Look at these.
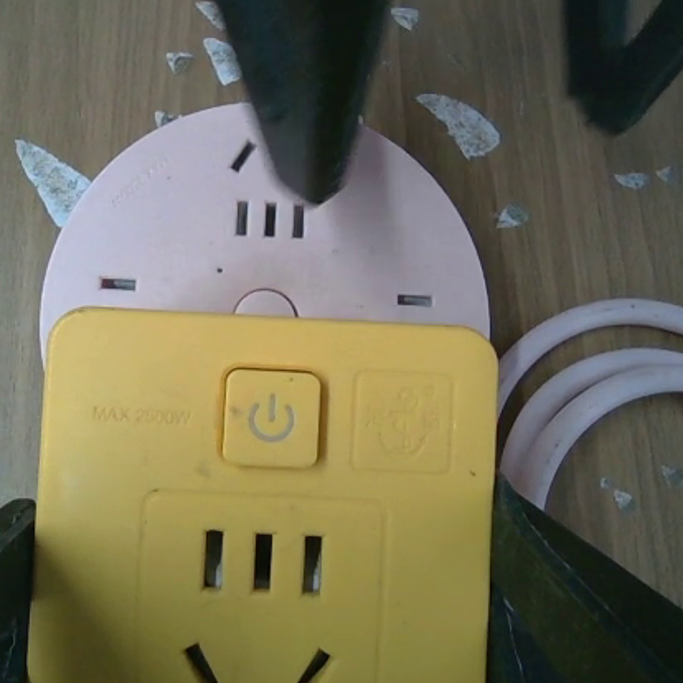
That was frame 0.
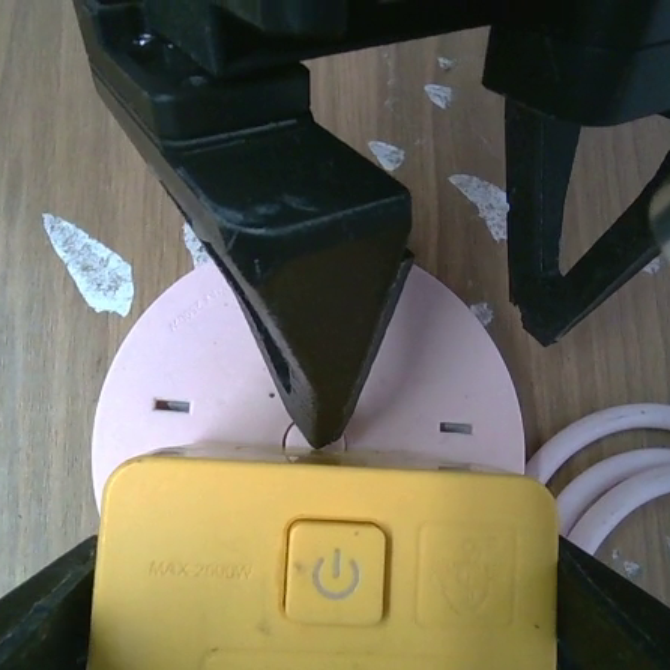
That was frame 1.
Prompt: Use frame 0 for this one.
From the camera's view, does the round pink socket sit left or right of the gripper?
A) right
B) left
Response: B) left

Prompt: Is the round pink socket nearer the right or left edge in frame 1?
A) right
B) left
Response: B) left

